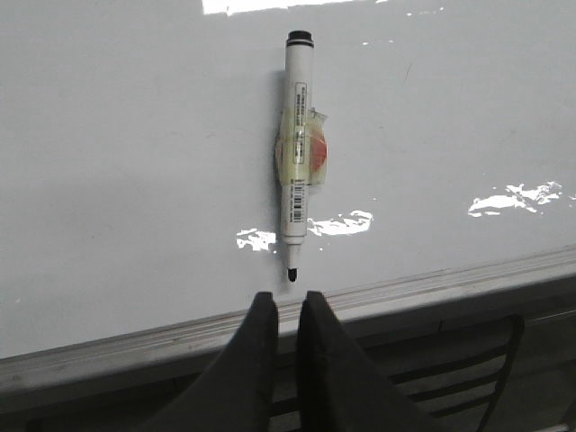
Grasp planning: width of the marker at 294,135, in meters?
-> 0.017 meters
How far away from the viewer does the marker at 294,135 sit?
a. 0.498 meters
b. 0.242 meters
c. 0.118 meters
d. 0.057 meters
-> b. 0.242 meters
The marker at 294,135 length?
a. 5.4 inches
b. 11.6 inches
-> a. 5.4 inches
